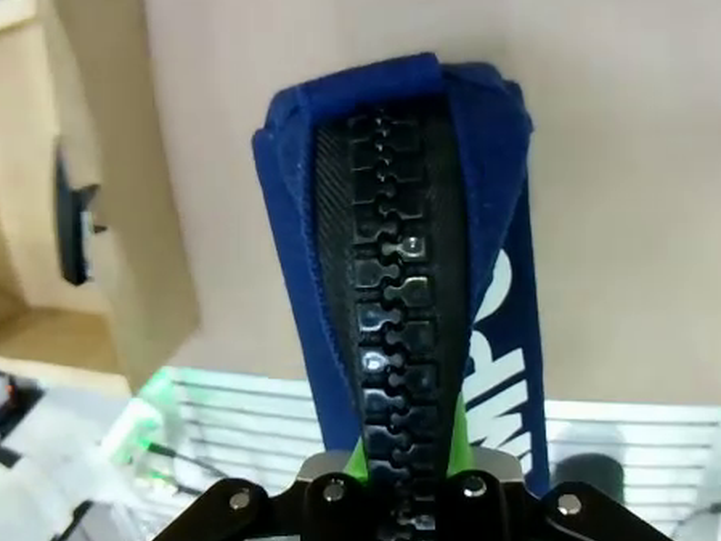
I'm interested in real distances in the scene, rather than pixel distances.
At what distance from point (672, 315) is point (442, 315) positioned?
266mm

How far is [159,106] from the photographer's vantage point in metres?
0.333

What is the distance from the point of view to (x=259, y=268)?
0.368m

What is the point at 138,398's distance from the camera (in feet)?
2.106

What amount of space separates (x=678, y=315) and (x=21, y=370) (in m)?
0.432

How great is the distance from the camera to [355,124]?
0.357 feet

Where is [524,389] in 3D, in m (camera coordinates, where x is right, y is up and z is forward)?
(0.048, -0.035, 0.163)

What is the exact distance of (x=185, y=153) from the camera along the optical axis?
0.344 m

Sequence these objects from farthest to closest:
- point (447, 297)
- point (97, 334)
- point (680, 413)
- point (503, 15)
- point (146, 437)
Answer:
1. point (146, 437)
2. point (680, 413)
3. point (97, 334)
4. point (503, 15)
5. point (447, 297)

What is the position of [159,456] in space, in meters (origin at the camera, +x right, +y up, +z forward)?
(-0.245, -0.225, 0.657)

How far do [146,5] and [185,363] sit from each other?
0.256 meters

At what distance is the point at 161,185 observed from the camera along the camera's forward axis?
0.346 meters

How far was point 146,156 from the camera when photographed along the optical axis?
1.076 ft

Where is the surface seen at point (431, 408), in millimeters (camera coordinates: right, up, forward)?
(12, -25, 102)

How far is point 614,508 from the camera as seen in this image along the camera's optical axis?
0.311 ft

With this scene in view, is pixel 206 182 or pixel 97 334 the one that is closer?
pixel 206 182

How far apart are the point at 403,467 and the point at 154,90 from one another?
0.299m

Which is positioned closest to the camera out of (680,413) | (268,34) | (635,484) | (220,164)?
(268,34)

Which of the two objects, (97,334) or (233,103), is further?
(97,334)

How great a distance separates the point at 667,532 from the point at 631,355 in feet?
1.217

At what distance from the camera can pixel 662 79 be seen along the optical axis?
9.96 inches

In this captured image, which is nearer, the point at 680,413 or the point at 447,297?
the point at 447,297

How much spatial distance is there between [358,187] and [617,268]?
0.807ft
